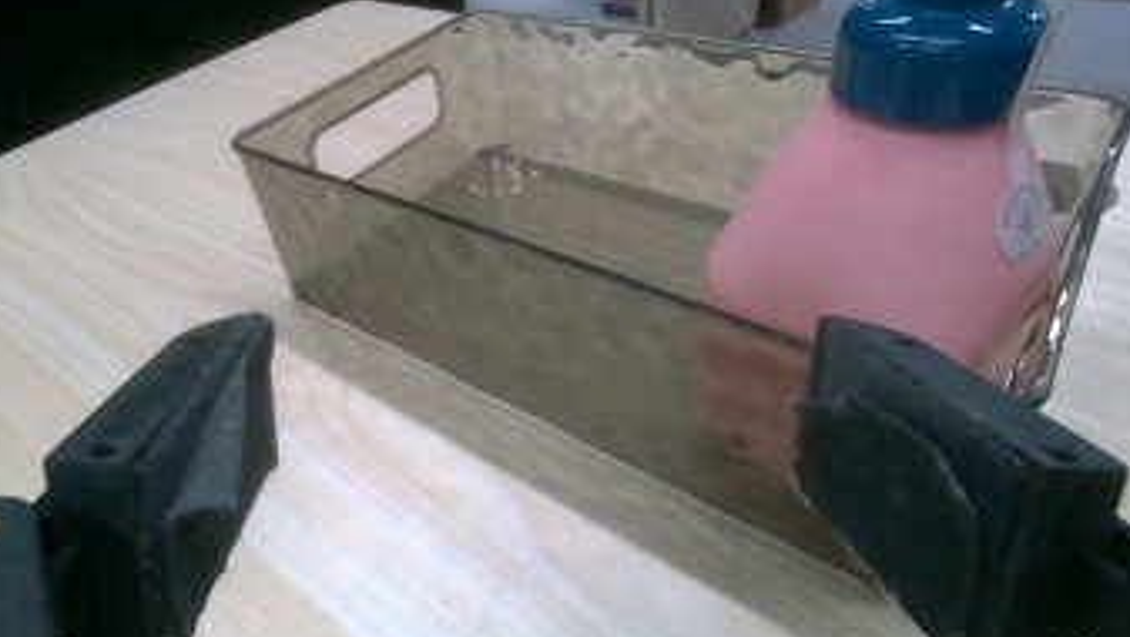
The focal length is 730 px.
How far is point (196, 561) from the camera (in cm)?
7.4
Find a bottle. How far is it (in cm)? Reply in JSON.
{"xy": [890, 229], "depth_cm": 15.1}
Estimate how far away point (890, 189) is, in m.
0.15
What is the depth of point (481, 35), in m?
0.36
